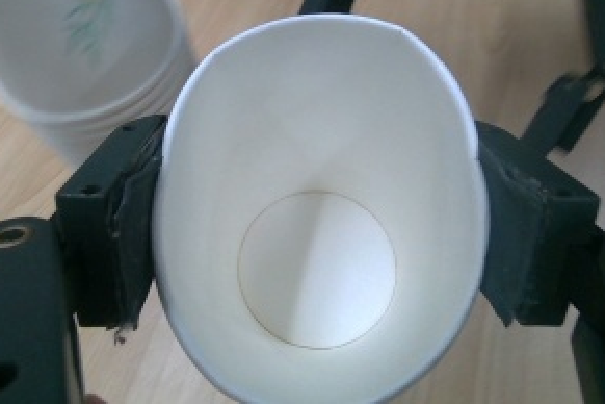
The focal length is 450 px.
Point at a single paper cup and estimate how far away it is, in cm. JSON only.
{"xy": [321, 217], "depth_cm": 13.6}
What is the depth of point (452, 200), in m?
0.10
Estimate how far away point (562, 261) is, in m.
0.07
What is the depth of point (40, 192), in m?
0.25
